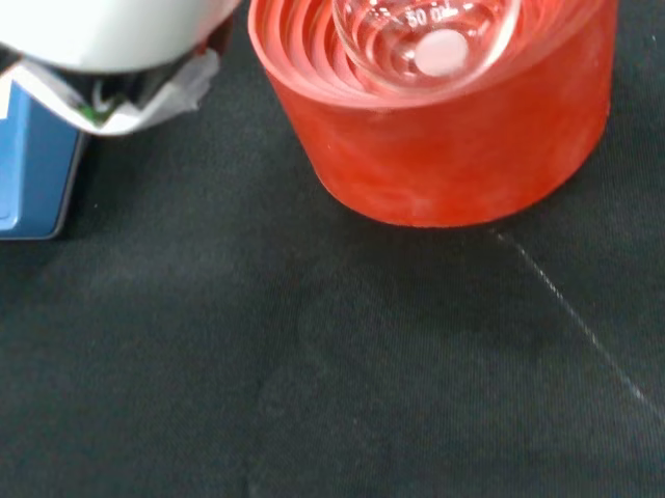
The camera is 0.148 m above the tabletop.
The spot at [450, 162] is 0.026 m above the tabletop.
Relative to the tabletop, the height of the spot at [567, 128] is 0.019 m.
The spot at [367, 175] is 0.021 m above the tabletop.
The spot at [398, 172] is 0.024 m above the tabletop.
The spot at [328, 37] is 0.034 m above the tabletop.
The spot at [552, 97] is 0.034 m above the tabletop.
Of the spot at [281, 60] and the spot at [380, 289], the spot at [380, 289] is lower.
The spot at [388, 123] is 0.042 m above the tabletop.
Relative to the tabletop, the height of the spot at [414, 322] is 0.000 m.
